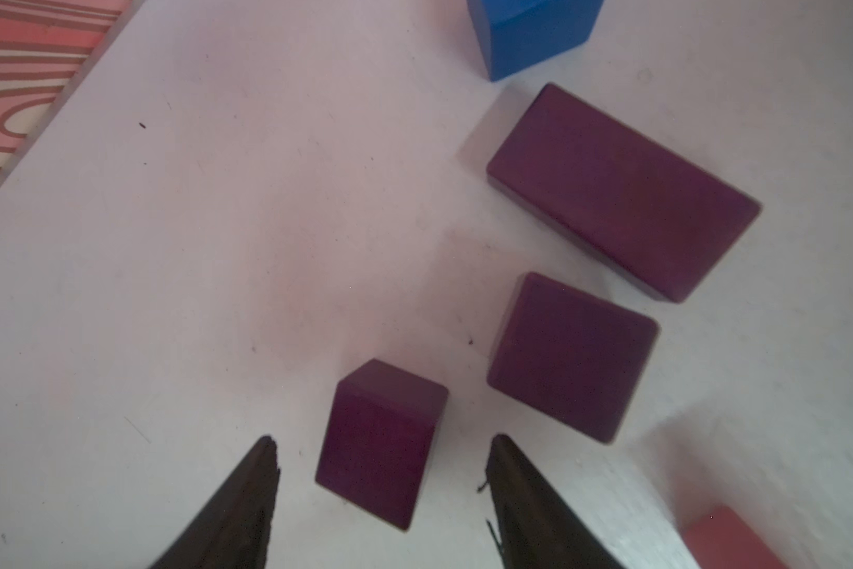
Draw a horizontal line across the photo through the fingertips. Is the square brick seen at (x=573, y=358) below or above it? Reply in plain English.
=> The square brick seen at (x=573, y=358) appears above the fingertips in the photo.
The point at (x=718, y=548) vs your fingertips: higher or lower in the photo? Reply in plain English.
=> The point at (x=718, y=548) is lower in the photo.
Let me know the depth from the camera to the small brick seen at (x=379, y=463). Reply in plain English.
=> The picture puts the small brick seen at (x=379, y=463) at a depth of 4.0 in.
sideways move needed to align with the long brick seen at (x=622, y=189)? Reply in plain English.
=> The sideways correction needed to align the end effector with the long brick seen at (x=622, y=189) is 2.5 in right.
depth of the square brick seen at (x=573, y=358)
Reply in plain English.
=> Measured from the camera, the square brick seen at (x=573, y=358) is 3.3 in away.
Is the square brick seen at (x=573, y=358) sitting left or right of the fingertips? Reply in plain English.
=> The lateral correction needed for the square brick seen at (x=573, y=358) is to the right.
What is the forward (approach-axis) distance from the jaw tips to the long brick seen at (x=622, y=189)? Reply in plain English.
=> Projected onto the approach axis, the distance from the fingertips to the long brick seen at (x=622, y=189) comes to 1.2 in.
